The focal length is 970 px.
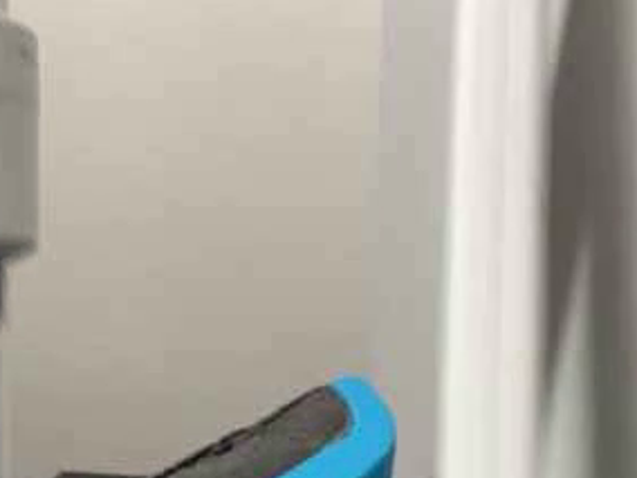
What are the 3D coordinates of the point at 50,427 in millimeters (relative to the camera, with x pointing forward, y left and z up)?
(992, 279, -197)

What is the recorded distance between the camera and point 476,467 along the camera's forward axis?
0.665ft

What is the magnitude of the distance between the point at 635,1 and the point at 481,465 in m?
0.120

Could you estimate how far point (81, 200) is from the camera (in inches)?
37.84

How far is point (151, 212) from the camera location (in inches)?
37.36

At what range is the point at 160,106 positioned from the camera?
0.942 meters

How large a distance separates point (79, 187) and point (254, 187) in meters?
0.180

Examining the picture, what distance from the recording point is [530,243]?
0.694 feet

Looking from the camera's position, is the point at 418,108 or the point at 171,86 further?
the point at 171,86

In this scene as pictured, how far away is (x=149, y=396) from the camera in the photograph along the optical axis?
38.13 inches

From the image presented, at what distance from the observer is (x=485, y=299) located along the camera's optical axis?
0.688 feet

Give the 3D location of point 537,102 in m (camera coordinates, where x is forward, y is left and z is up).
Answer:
(0.218, -0.046, 0.029)

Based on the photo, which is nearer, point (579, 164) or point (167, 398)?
point (579, 164)

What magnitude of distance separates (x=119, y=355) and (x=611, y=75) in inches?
30.65

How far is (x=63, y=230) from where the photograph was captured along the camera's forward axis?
38.06 inches

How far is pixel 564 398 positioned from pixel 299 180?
2.142ft

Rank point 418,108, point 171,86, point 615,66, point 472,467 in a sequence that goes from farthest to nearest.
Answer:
1. point 171,86
2. point 418,108
3. point 615,66
4. point 472,467

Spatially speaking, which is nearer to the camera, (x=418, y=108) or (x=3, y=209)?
(x=3, y=209)

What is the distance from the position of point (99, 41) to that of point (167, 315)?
277 millimetres

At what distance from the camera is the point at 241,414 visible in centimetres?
95.1

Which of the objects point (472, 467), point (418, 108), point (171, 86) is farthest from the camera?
point (171, 86)

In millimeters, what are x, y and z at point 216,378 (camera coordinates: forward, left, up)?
(952, 100, -138)

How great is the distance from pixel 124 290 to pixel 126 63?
223 mm
